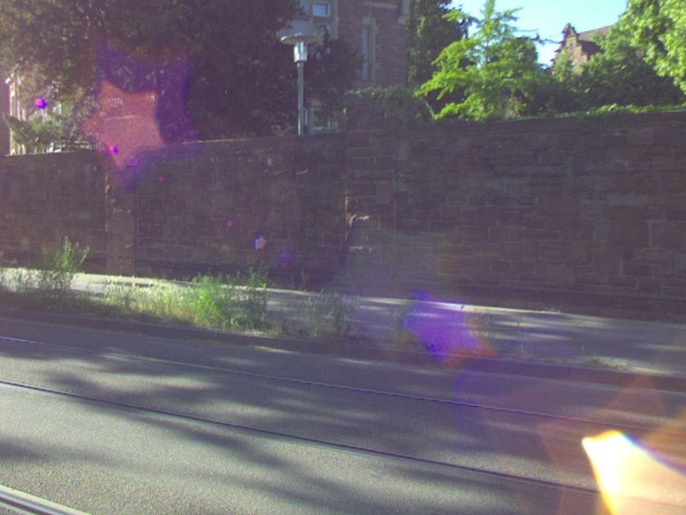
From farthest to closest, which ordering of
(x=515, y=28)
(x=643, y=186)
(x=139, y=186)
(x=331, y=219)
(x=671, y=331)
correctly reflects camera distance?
(x=515, y=28), (x=139, y=186), (x=331, y=219), (x=643, y=186), (x=671, y=331)

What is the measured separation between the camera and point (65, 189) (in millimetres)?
13562

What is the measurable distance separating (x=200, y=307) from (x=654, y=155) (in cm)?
536

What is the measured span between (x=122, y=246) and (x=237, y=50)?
19.6 ft

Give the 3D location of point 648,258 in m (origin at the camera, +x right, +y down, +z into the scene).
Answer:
(3.33, -0.03, 9.32)

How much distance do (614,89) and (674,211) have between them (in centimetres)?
7482

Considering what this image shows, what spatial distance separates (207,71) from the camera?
2064 centimetres

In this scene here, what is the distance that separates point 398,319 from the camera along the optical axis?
907 centimetres

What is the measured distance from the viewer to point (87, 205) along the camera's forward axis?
1333 cm

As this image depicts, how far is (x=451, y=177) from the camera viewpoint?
33.7 feet

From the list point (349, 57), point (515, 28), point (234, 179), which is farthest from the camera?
point (515, 28)

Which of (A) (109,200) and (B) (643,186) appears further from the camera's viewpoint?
(A) (109,200)

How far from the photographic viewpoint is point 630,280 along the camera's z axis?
9458mm

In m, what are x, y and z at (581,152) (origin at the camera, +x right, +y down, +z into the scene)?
(2.73, -1.23, 9.54)

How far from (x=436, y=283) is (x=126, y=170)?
580 centimetres

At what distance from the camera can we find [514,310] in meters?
9.88

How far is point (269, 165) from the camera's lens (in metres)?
11.5

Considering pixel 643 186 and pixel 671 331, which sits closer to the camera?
pixel 671 331

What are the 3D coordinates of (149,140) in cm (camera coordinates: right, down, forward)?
(-345, -202, 1297)

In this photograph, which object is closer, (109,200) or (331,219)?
(331,219)

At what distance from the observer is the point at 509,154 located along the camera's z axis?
990 cm

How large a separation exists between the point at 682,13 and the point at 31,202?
13.4m

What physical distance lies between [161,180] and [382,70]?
27.4 m
